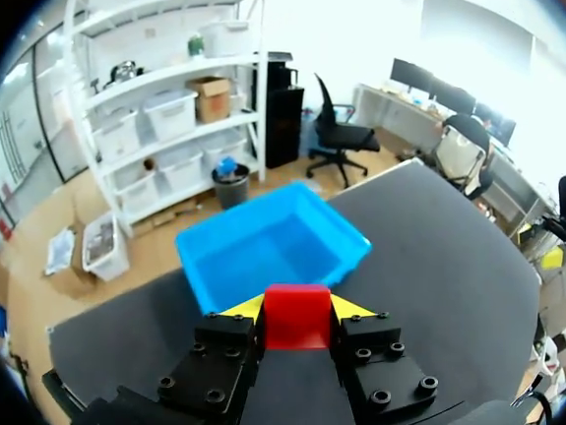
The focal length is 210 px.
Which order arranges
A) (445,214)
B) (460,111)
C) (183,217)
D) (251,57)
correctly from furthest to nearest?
(460,111) > (183,217) > (251,57) > (445,214)

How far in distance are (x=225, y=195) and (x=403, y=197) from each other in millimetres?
1047

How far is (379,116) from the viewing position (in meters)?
2.594

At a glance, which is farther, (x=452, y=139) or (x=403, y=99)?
(x=403, y=99)

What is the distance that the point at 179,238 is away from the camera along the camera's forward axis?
0.264 meters

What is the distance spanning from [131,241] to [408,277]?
155.7 centimetres

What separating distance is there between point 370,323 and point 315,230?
293 mm

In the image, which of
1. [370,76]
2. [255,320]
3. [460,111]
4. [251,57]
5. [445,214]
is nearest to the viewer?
[255,320]

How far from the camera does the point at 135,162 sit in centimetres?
110.1

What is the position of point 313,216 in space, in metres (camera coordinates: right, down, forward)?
(0.052, 0.008, 0.353)

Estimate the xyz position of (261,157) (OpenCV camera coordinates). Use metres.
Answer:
(-0.163, -0.405, 1.503)

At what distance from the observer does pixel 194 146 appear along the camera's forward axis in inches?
52.15

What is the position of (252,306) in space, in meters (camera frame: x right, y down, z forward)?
(-0.016, 0.047, 0.096)

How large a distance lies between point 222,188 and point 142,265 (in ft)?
2.384

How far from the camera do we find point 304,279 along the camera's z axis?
0.304 m

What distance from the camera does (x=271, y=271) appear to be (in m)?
0.313

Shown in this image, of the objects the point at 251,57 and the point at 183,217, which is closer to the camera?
the point at 251,57

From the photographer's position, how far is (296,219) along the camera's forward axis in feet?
1.275

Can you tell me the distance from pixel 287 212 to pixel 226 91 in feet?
3.423

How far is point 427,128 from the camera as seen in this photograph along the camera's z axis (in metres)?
2.041

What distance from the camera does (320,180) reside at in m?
1.677

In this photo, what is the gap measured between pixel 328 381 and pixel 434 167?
203.5cm

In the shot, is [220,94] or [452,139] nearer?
[220,94]
